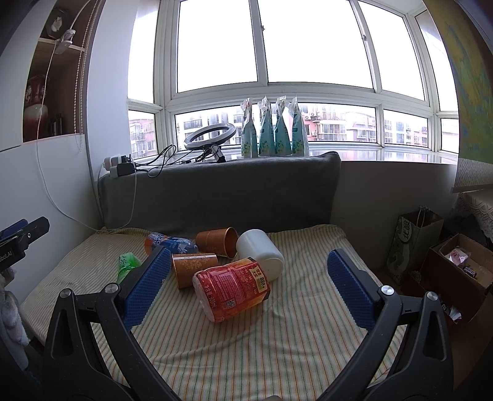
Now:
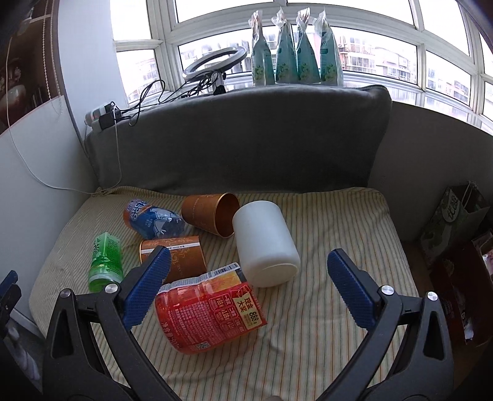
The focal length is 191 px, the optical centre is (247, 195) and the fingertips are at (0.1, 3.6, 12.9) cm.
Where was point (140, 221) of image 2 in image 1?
[165, 244]
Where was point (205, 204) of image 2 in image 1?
[215, 234]
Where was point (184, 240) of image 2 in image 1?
[204, 254]
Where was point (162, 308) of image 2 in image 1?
[205, 275]
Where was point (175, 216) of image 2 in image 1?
[192, 243]
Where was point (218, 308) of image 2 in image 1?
[241, 275]
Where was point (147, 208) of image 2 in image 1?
[168, 237]
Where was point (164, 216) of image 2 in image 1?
[185, 241]
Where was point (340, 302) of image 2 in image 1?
[317, 286]
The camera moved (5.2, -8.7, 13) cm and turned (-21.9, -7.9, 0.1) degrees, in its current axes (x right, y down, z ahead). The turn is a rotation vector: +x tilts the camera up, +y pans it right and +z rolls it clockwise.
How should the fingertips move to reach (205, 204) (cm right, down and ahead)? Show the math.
In image 1: (215, 234)
Lens distortion: small
Without the rotation = (215, 234) rotated by (21.9, 7.9, -0.1) degrees = (242, 160)
Disparity in y = 160 - 204 = -44 px
Pixels from centre = 160 - 195 = -35 px
Depth = (focal length * move down - pixels from centre * move ahead) / disparity = (191 * (-8.7) - (-35) * 13) / (-44) = (-1661.7 - (-455)) / (-44) = -1206.7 / (-44) = 27.4 cm
Right of the camera ~ -6.2 cm
Down from the camera ~ 1.4 cm
From the fingertips = (right, down, depth) - fingertips = (-6.2, 1.4, 27.4) - (0.1, 3.6, 12.9) = (-6.3, -2.2, 14.5) cm
If I closed now, would that point be between the fingertips? no
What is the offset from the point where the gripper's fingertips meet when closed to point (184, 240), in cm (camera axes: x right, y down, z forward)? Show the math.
In image 1: (204, 254)
Lens distortion: small
Without the rotation = (204, 254) rotated by (21.9, 7.9, -0.1) degrees = (233, 179)
Disparity in y = 179 - 240 = -61 px
Pixels from centre = 179 - 195 = -16 px
Depth = (focal length * move down - pixels from centre * move ahead) / disparity = (191 * (-8.7) - (-16) * 13) / (-61) = (-1661.7 - (-208)) / (-61) = -1453.7 / (-61) = 23.8 cm
Right of the camera ~ -8.4 cm
Down from the camera ~ 6.0 cm
From the fingertips = (right, down, depth) - fingertips = (-8.4, 6.0, 23.8) - (0.1, 3.6, 12.9) = (-8.5, 2.4, 10.9) cm
If I closed now, would that point be between the fingertips? no
